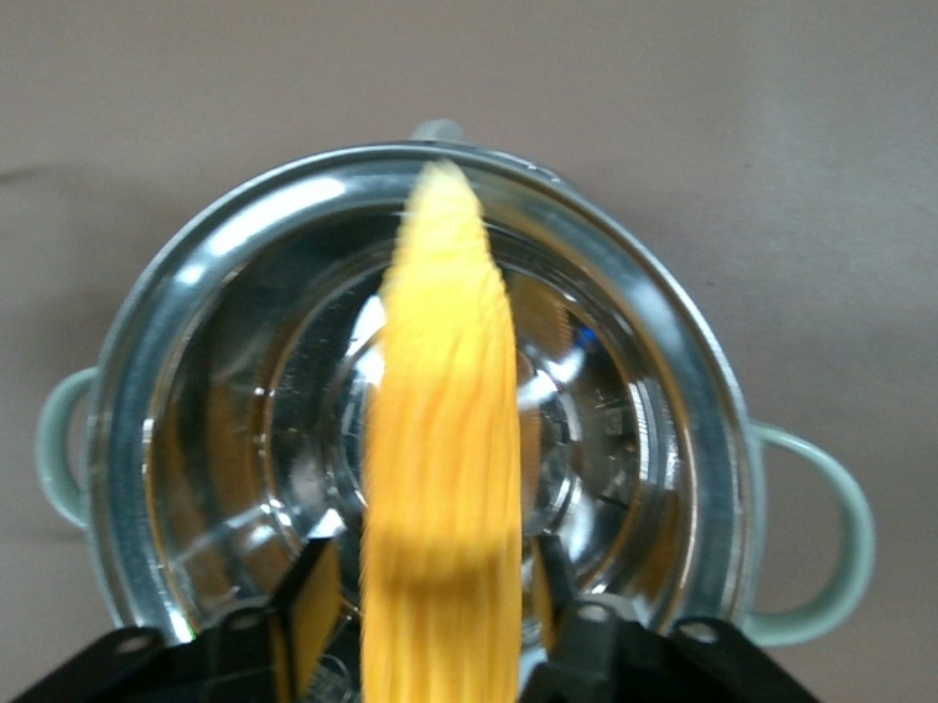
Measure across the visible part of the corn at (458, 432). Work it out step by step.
Physical size ≈ 4.5 cm
Edge pixels: (367, 432), (518, 432)
Size in the image = 518 - 367 = 151 px
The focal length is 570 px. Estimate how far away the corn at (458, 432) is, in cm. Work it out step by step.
Depth = focal length · physical size / size in the image = 570 · 4.5 / 151 = 17.0 cm
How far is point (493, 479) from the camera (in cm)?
16.7
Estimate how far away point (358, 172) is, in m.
0.176
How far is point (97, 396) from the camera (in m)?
0.184
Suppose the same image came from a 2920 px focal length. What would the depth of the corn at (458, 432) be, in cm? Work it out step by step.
Depth = focal length · physical size / size in the image = 2920 · 4.5 / 151 = 87.0 cm
